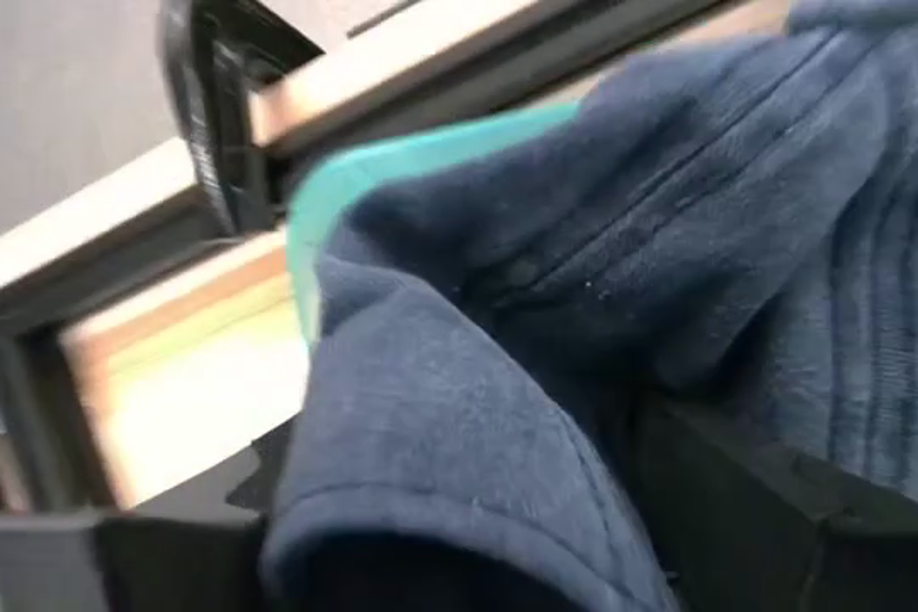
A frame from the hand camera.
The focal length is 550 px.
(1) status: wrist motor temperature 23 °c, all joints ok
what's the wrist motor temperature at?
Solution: 23 °c
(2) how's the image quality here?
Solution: it's pretty blurry, and a bright patch on the left is washed out.
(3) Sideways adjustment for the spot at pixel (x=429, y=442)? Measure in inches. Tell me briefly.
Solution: About 0.6 in to the left.
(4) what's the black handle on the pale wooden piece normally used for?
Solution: it's normally used for gripping so you can pull something open or shut.
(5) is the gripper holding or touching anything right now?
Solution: it seems to be touching some dark blue fabric, which is bunched up around the dark jaws.
